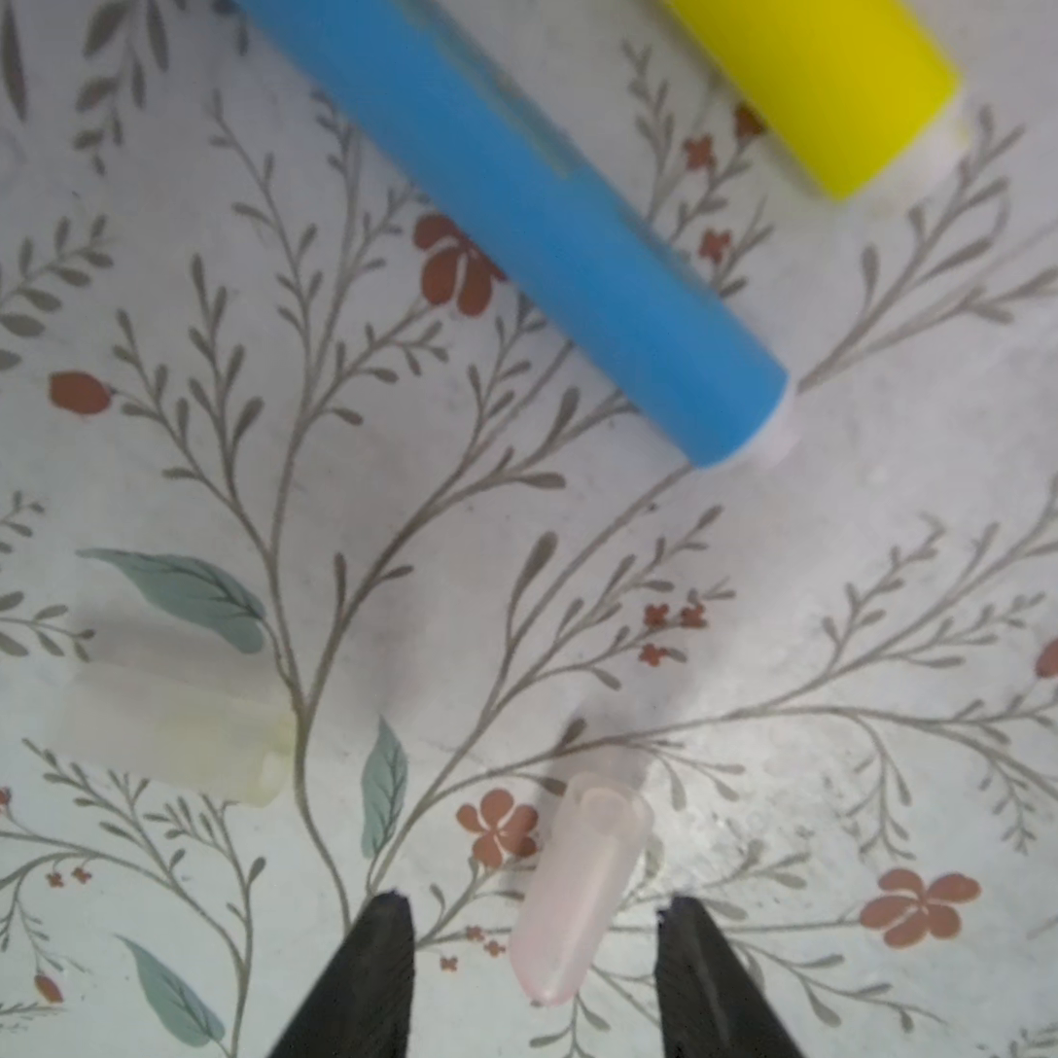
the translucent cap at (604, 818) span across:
0.016 m
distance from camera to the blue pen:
0.070 m
